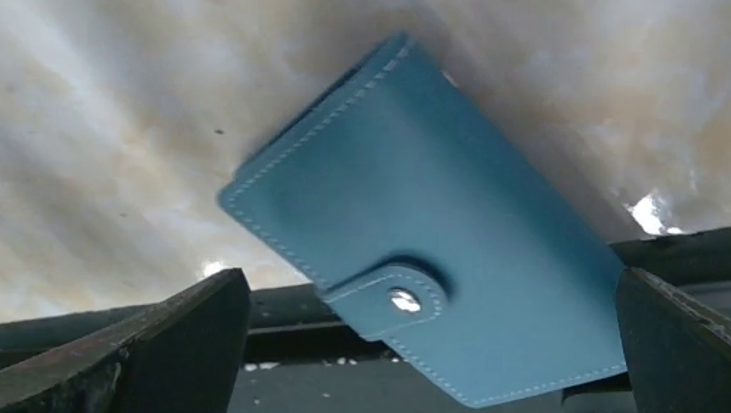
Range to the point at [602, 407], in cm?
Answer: 19.5 cm
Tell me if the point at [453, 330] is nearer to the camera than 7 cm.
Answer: no
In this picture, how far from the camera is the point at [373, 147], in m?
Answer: 0.140 m
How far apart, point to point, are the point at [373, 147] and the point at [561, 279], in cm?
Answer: 5.6 cm
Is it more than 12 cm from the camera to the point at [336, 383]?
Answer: yes
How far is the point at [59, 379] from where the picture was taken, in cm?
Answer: 8.5 cm
